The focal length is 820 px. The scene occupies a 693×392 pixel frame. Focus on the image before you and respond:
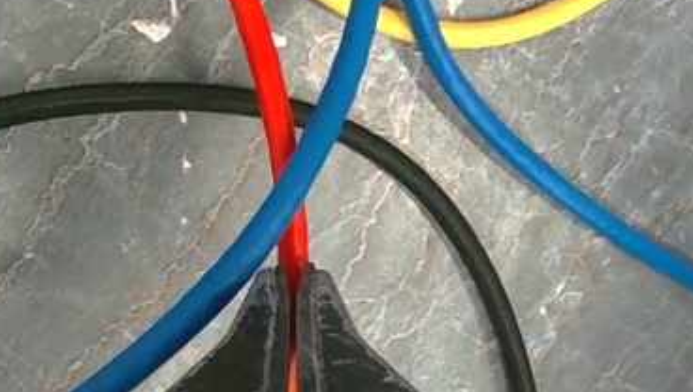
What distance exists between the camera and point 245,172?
0.610 ft

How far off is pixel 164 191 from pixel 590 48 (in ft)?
0.36

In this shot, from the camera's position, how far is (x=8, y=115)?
164mm

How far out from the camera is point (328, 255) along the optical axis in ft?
0.65

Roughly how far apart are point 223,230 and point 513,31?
3.28 inches

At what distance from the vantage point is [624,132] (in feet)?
0.71

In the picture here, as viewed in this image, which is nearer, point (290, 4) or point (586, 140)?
point (290, 4)

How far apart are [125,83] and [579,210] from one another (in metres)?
0.11

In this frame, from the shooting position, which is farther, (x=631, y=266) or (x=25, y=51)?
(x=631, y=266)

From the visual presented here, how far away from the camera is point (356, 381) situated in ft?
0.30

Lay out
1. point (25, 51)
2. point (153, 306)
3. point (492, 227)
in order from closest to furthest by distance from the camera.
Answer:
point (25, 51) < point (153, 306) < point (492, 227)

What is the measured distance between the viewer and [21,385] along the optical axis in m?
0.18

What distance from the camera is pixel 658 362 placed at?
0.24m

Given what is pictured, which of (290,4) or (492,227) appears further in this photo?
(492,227)

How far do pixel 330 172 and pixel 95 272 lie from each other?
58mm

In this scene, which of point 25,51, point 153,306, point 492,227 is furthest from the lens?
point 492,227

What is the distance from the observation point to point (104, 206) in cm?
17.7

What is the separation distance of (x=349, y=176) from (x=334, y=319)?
82 millimetres

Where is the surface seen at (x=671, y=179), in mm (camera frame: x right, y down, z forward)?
(87, -4, 225)

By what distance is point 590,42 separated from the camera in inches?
8.16

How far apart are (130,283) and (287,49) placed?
0.06 m

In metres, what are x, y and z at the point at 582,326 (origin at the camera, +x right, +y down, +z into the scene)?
(0.064, 0.036, 0.226)

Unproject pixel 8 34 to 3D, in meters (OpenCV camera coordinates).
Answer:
(-0.069, -0.033, 0.163)
